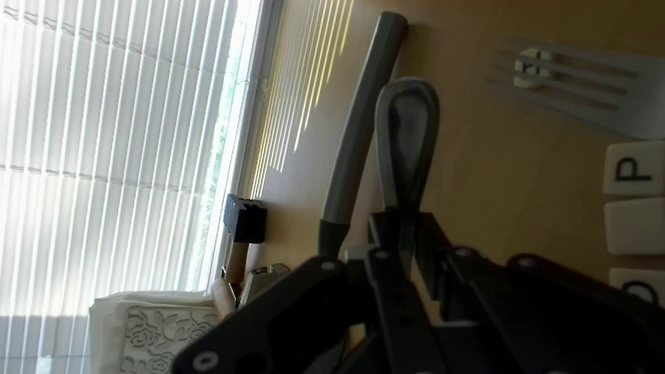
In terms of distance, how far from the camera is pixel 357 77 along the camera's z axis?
343 mm

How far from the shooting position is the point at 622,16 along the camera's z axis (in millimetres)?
148

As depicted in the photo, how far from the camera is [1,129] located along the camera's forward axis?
20.77 inches

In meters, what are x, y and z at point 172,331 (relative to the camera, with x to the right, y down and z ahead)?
(-0.249, 0.218, 0.585)

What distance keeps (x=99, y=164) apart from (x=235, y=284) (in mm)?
283

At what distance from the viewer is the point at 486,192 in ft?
0.643

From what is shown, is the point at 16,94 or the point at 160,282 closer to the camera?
the point at 16,94

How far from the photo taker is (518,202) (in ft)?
0.585

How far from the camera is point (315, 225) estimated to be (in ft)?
1.251

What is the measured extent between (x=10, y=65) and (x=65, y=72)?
6.2 cm

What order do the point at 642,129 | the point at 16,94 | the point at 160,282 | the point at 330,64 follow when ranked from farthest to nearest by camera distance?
the point at 160,282, the point at 16,94, the point at 330,64, the point at 642,129

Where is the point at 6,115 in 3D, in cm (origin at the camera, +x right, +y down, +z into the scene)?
(-45.3, -10.2, 52.6)

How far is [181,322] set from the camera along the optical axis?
58.6 centimetres

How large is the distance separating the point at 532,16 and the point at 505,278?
0.139m

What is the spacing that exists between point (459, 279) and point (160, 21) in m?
0.613

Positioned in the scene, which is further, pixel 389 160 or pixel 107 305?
pixel 107 305

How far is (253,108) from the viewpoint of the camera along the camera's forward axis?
638 millimetres
